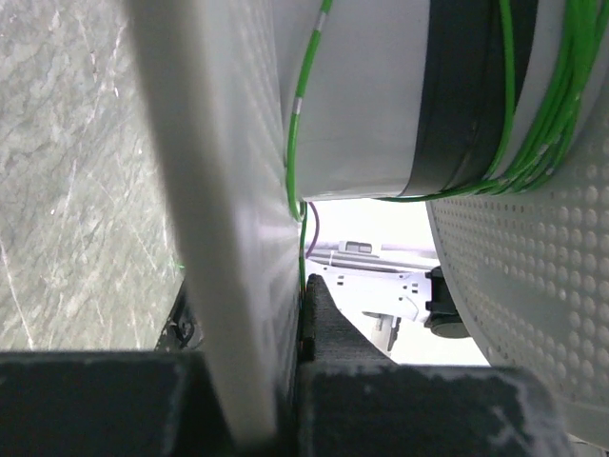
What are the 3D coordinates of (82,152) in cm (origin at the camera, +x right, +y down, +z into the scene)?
(-18.0, -6.2, 34.0)

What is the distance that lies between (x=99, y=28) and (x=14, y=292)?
21.9cm

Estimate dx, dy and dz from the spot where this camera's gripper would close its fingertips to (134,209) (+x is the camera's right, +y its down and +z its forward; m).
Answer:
(-0.175, -0.038, 0.282)

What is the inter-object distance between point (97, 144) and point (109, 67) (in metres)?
0.069

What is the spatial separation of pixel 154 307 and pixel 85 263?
15.2 centimetres

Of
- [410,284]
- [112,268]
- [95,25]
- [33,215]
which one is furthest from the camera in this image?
[410,284]

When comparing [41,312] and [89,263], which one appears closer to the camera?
[41,312]

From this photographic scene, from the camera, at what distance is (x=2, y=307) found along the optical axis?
27.6 centimetres

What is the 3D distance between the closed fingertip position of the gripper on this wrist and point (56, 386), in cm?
11.8

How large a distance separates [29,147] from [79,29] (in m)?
0.105

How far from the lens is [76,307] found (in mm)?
352

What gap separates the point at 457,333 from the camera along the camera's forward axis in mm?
555

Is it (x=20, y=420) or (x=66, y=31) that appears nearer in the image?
(x=20, y=420)

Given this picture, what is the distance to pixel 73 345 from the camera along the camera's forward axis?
1.158ft

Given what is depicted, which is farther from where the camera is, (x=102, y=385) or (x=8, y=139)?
(x=8, y=139)

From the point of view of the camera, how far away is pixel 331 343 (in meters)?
0.084

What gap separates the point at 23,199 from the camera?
11.22 inches

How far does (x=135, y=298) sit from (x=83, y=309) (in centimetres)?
8.8

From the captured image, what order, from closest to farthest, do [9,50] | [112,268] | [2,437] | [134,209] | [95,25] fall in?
[2,437]
[9,50]
[95,25]
[112,268]
[134,209]

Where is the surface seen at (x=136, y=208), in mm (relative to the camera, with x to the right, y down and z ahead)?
(-174, -20, 434)

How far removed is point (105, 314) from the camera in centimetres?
39.5

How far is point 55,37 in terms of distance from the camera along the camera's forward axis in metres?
0.299

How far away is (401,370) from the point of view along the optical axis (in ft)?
0.112

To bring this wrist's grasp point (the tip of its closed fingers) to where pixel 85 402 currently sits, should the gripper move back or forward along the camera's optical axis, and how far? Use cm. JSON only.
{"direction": "back", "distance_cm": 11.7}

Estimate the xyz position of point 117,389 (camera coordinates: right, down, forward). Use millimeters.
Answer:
(-15, 13, 33)

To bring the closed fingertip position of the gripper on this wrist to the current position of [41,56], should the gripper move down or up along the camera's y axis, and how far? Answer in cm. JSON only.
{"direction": "up", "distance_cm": 13.7}

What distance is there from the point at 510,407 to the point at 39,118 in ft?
1.119
